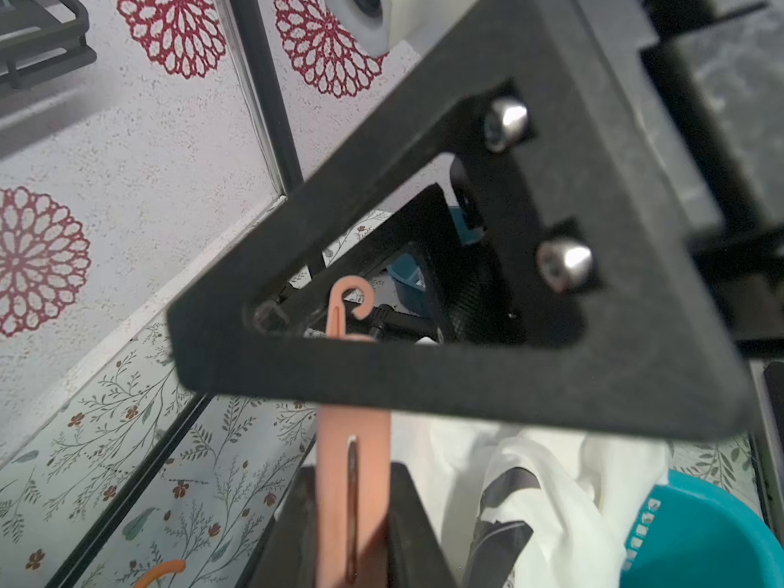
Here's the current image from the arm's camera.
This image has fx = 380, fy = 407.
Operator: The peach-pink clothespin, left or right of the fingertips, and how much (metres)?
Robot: 0.001 to the right
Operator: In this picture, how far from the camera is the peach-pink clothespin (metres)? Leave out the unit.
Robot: 0.075
